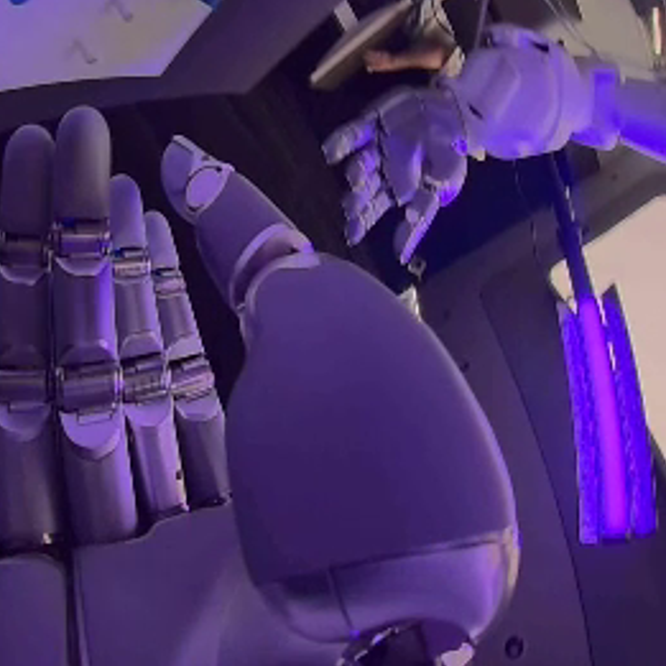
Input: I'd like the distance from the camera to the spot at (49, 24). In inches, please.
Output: 5
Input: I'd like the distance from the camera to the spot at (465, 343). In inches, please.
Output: 86
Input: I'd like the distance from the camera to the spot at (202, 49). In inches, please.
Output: 15
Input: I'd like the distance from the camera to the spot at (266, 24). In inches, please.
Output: 18
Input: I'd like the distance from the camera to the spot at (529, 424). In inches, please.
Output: 63
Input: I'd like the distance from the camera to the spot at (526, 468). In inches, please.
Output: 58
